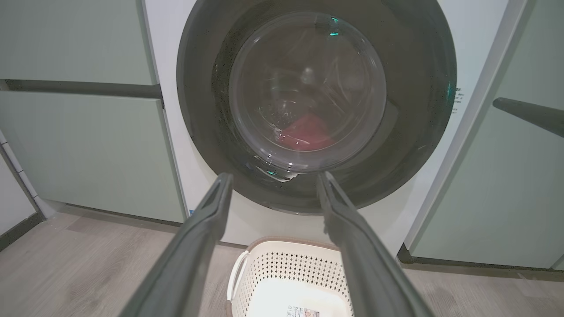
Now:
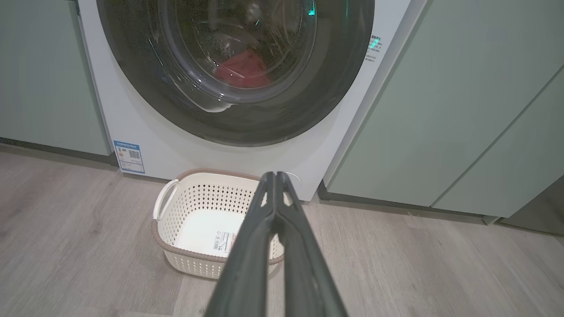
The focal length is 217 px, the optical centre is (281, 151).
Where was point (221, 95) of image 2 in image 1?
[289, 165]
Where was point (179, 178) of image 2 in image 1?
[249, 249]
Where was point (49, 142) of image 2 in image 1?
[136, 212]
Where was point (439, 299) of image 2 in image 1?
out of view
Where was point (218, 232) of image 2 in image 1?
[289, 306]
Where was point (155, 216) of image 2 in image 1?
[229, 296]
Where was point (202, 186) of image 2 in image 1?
[270, 254]
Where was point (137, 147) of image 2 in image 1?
hidden
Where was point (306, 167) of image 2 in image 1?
[384, 230]
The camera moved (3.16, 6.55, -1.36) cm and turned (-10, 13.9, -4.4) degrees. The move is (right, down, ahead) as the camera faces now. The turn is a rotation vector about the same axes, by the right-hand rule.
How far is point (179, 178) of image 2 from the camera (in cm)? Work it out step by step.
Match in image 1: (249, 249)
Lens distortion: small
Without the rotation = (249, 249) rotated by (10, -13.9, 4.4) degrees = (190, 207)
Disparity in y = 207 - 178 = 29 px
Pixels from centre = 207 - 151 = 56 px
Depth = (focal length · move down - pixels from centre · move ahead) / disparity = (217 · 6.55 - 56 · (-1.36)) / 29 = (1421.35 - (-76.16)) / 29 = 1497.51 / 29 = 51.6 cm
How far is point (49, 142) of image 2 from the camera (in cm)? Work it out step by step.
Match in image 1: (136, 212)
Lens distortion: too large to triangulate
Estimated depth ≈ 57.2 cm
